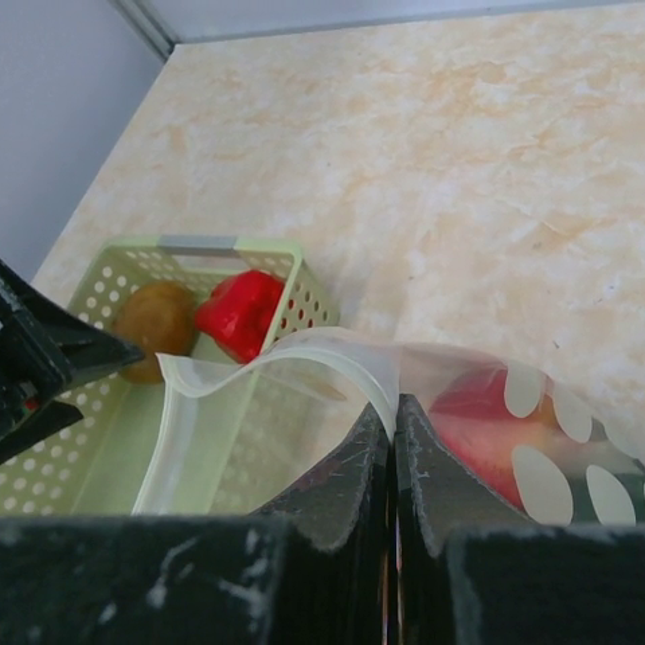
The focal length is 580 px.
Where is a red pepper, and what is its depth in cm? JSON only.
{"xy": [237, 312], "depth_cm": 41.4}
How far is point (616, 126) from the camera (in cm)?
46.2
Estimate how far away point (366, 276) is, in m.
0.48
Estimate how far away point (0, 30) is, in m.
0.63
